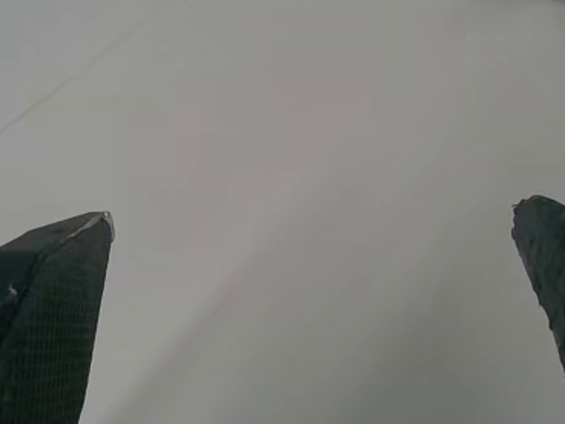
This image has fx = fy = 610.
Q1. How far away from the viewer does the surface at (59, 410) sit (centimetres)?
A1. approx. 7.6 centimetres

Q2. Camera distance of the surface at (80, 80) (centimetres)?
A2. approx. 30.8 centimetres

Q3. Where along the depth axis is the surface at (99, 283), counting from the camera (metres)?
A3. approx. 0.096 metres

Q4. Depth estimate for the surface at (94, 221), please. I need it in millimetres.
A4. approx. 95 millimetres

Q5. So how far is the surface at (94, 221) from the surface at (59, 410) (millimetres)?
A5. approx. 29 millimetres

